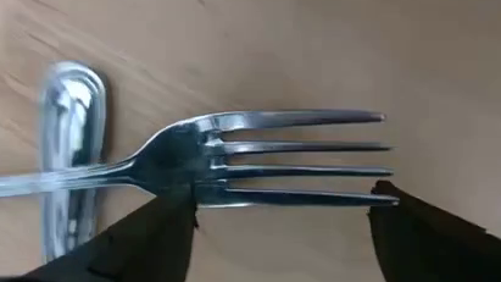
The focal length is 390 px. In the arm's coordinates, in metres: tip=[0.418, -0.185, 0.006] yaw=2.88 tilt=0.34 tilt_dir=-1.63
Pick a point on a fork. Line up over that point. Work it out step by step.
Fork: pixel (177, 156)
Going straight down, the gripper lands at: (282, 188)
Gap right in the picture ≈ -0.030 m
Gap up in the picture ≈ 0.009 m
Picture right, in the arm's axes = (cos(yaw), sin(yaw)) = (cos(2.88), sin(2.88)) = (-0.966, 0.259)
Picture up, in the arm's axes = (-sin(yaw), cos(yaw)) = (-0.259, -0.966)
Move = gap right * picture right + gap up * picture up = -0.030 * (-0.966, 0.259) + 0.009 * (-0.259, -0.966) = (0.027, -0.016) m
New position = tip + move = (0.418, -0.185) + (0.027, -0.016) = (0.445, -0.201) m
Distance to move = sqrt(0.027^2 + (-0.016)^2) = 0.031 m
Lined up to begin with (within 0.02 m)? 0.031 >= 0.02, so no
